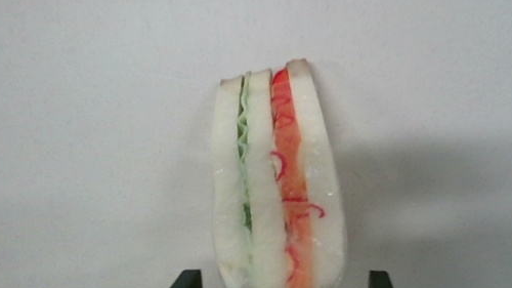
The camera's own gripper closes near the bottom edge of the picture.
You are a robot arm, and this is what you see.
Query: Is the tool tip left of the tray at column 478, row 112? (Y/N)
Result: Y
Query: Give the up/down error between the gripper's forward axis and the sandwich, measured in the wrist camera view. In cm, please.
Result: 3.6 cm up
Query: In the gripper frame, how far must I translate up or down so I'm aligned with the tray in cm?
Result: 6.8 cm up
